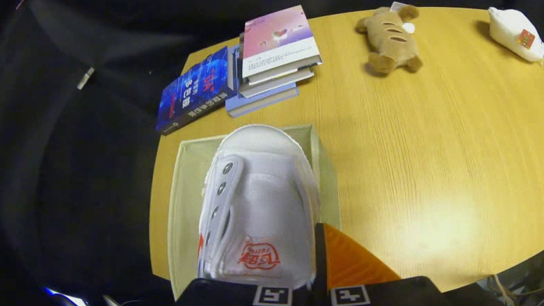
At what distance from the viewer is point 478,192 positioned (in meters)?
0.259

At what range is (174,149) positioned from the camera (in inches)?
21.81

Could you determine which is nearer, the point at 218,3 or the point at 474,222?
the point at 474,222

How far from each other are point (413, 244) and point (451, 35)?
56.9 centimetres

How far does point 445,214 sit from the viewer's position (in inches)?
10.94

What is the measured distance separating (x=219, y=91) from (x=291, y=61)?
0.173 m

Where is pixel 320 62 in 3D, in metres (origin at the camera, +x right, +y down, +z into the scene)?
(0.089, -0.200, 0.401)

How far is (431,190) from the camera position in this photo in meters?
0.303

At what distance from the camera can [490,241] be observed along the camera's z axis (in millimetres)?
216

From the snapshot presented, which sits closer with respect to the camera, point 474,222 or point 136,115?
point 474,222

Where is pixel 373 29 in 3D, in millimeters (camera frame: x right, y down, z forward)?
(215, -315, 398)

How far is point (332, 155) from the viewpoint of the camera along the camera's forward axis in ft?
1.307

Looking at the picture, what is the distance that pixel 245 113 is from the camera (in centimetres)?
50.6

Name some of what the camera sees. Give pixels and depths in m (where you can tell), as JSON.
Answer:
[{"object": "brown plush toy", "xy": [389, 39], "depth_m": 0.362}, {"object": "blue book", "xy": [194, 91], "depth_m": 0.520}, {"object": "white sneaker", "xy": [260, 205]}, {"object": "open pale storage box", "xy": [181, 205], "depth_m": 0.295}, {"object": "wooden table", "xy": [451, 156], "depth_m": 0.303}]

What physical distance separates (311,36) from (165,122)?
424 millimetres

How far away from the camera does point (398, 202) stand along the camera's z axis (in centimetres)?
32.2

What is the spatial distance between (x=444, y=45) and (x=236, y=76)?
0.502m
